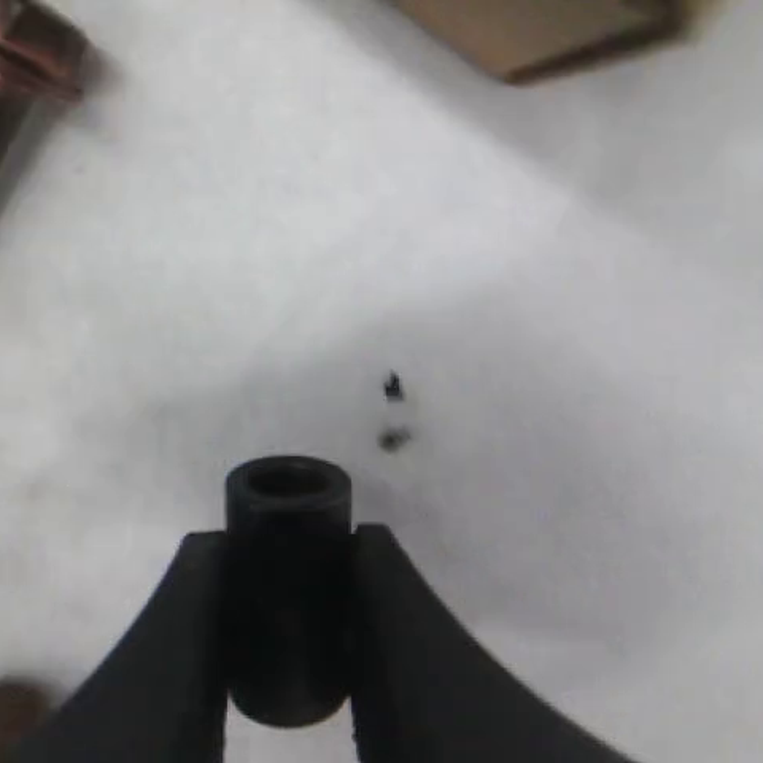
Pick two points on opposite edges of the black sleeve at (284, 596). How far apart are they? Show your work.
True span ≈ 3.6 cm
Edge pixels: (279, 727), (291, 457)
Span in pixels = √((291 - 279)² + (727 - 457)²) = 270 px
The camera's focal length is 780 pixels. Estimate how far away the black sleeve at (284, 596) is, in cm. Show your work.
Depth = focal length × true span / span in pixels = 780 × 3.6 / 270 = 10.4 cm
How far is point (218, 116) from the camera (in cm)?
11.3
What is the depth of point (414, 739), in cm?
6.9
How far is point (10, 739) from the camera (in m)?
0.138
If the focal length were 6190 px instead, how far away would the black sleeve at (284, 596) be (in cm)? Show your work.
Depth = focal length × true span / span in pixels = 6190 × 3.6 / 270 = 82.5 cm
